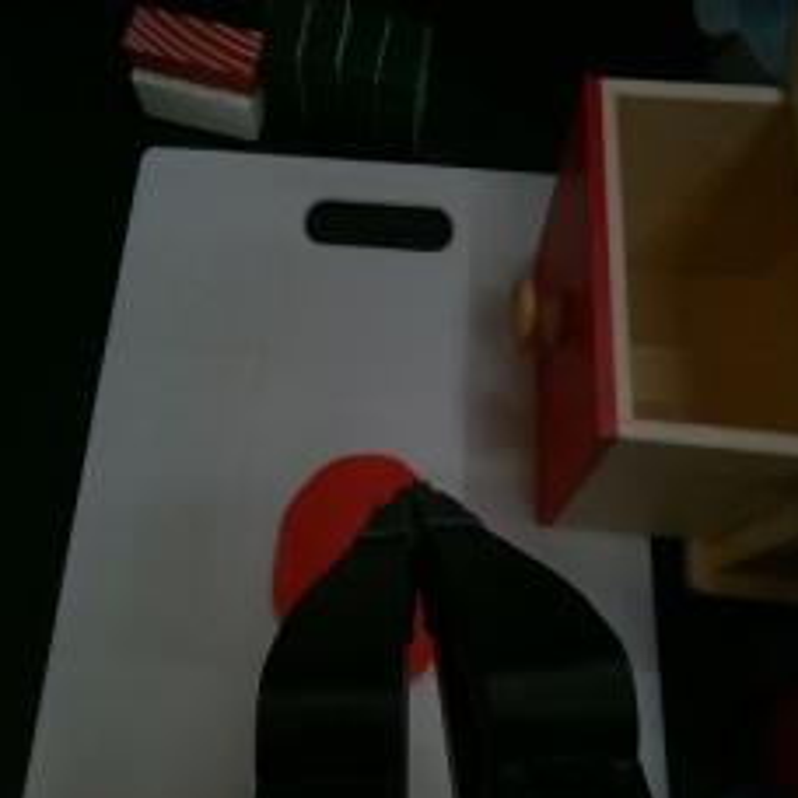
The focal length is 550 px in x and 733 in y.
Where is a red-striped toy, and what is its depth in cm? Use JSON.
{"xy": [190, 47], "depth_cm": 30.9}
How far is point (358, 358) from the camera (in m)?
0.292
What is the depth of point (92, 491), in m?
0.272
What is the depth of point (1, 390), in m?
0.285
